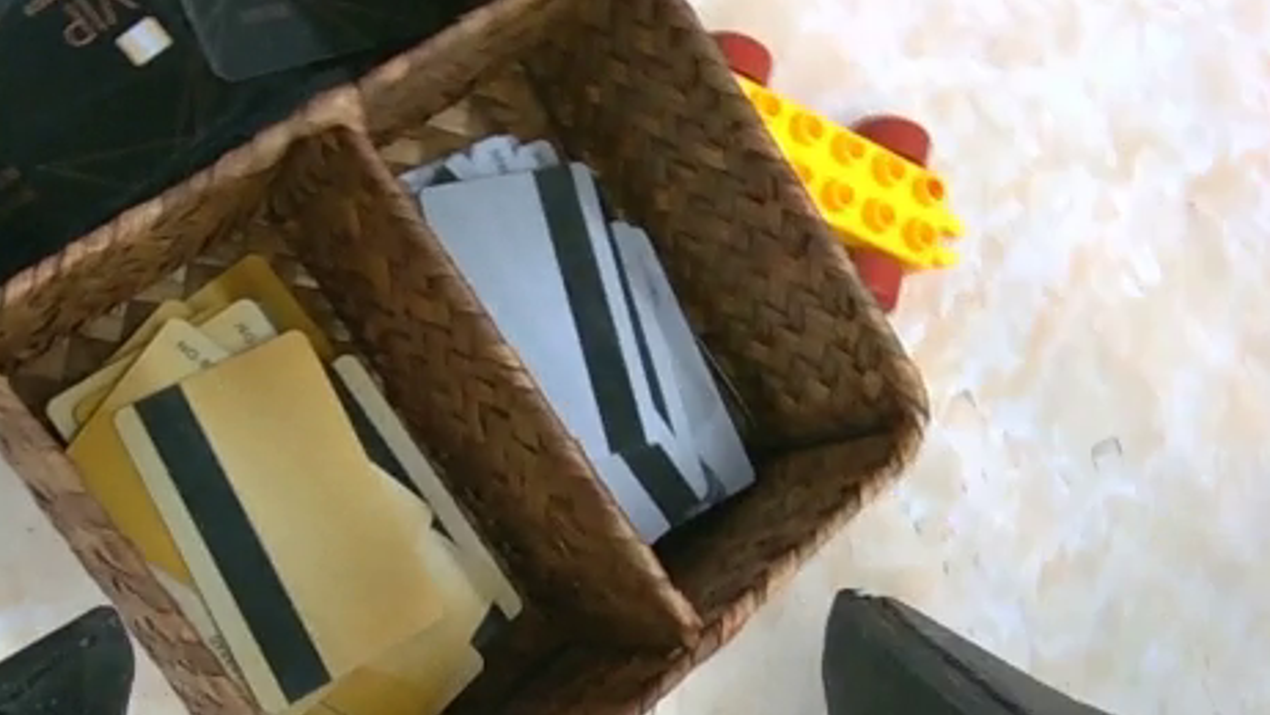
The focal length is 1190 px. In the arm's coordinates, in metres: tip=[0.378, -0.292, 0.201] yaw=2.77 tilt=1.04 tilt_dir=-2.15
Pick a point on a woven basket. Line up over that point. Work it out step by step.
Woven basket: pixel (575, 61)
Going straight down, the gripper lands at: (277, 633)
Offset right in the image ≈ 0.080 m
Offset up in the image ≈ 0.163 m
Image right, in the arm's axes = (cos(yaw), sin(yaw)) = (cos(2.77), sin(2.77)) = (-0.932, 0.363)
Image up, in the arm's axes = (-sin(yaw), cos(yaw)) = (-0.363, -0.932)
Move = offset right * image right + offset up * image up = 0.080 * (-0.932, 0.363) + 0.163 * (-0.363, -0.932) = (-0.134, -0.123) m
New position = tip + move = (0.378, -0.292) + (-0.134, -0.123) = (0.244, -0.415) m
Distance to move = sqrt((-0.134)^2 + (-0.123)^2) = 0.182 m
Lined up before the move (within 0.02 m)? 0.182 >= 0.02, so no
